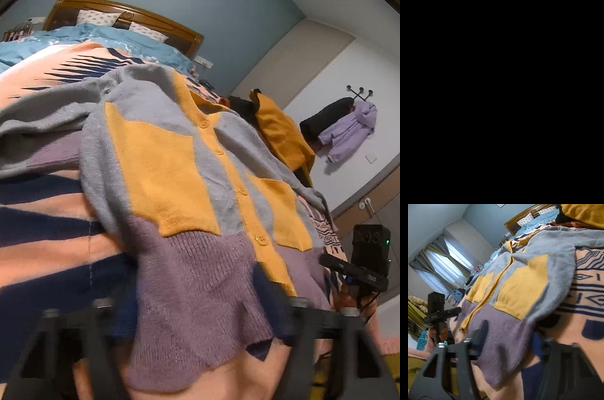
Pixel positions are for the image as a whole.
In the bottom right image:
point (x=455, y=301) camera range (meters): 2.03
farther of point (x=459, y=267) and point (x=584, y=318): point (x=459, y=267)
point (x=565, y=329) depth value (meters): 0.08
